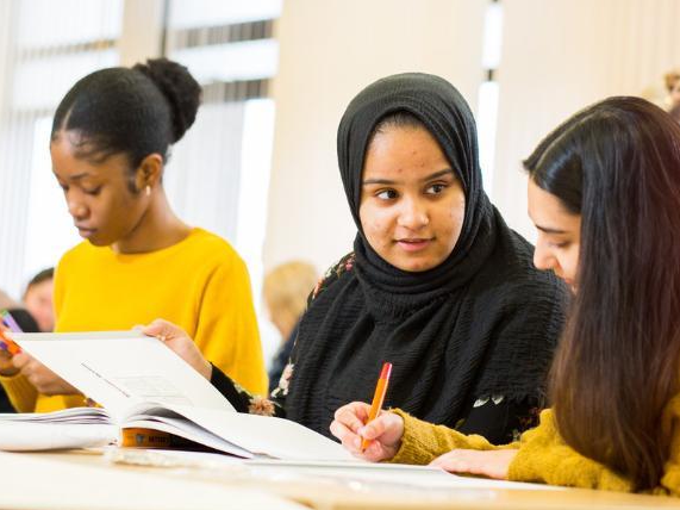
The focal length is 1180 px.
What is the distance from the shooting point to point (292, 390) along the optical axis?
2.06 meters

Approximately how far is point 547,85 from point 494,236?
342 cm

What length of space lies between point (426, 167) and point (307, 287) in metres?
3.47

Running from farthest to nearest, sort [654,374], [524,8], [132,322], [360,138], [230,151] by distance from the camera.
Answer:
1. [230,151]
2. [524,8]
3. [132,322]
4. [360,138]
5. [654,374]

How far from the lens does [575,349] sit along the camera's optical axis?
131 cm

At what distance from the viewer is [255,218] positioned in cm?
651

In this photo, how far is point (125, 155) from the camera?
2.34 meters

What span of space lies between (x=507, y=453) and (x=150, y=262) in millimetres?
1162

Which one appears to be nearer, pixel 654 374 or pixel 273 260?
pixel 654 374

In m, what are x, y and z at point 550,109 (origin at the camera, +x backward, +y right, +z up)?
(-5.19, 0.93, 0.64)

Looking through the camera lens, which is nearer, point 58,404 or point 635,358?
point 635,358

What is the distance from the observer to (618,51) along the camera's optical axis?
5.00 m

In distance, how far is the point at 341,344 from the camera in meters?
2.01

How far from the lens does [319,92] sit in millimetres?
5974

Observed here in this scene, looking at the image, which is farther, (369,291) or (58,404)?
(58,404)

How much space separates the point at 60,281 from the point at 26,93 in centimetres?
533

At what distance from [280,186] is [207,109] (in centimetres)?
93

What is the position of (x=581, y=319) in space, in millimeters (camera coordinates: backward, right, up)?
(-1315, 270, -73)

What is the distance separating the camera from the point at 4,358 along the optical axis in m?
2.28

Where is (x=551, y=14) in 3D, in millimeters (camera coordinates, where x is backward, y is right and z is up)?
(-5222, 943, 1067)

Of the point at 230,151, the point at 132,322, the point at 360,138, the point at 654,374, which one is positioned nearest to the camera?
the point at 654,374

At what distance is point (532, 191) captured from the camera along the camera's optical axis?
146cm

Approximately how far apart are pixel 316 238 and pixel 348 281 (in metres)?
3.84
